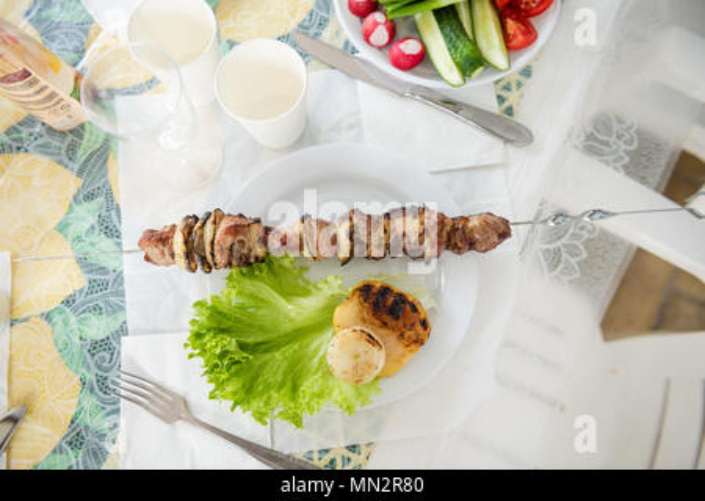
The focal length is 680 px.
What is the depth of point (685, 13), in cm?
58.7
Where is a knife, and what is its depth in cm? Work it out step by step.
Location: (415, 93)
Endpoints: (293, 36), (531, 140)
Span in pixels = √((531 − 293)² + (140 − 36)²) = 260 px
Real span ≈ 21.5 cm
Depth = focal length × real span ÷ span in pixels = 680 × 21.5 ÷ 260 = 56.2 cm
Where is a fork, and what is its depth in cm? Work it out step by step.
Location: (180, 412)
Endpoints: (115, 379), (320, 468)
Span in pixels = √((320 − 115)² + (468 − 379)²) = 223 px
Real span ≈ 17.5 cm
Depth = focal length × real span ÷ span in pixels = 680 × 17.5 ÷ 223 = 53.4 cm
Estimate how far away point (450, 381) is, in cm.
53.2
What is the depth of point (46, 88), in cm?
52.5
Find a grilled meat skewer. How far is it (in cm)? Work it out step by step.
Location: (318, 238)
Endpoints: (140, 245), (509, 229)
Span in pixels = √((509 − 140)² + (245 − 229)²) = 369 px
Real span ≈ 27.1 cm
Depth = focal length × real span ÷ span in pixels = 680 × 27.1 ÷ 369 = 49.9 cm
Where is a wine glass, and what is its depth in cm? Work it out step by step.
Location: (151, 113)
Endpoints: (97, 52), (210, 182)
Span in pixels = √((210 − 97)² + (182 − 52)²) = 172 px
Real span ≈ 13.9 cm
Depth = focal length × real span ÷ span in pixels = 680 × 13.9 ÷ 172 = 55.0 cm
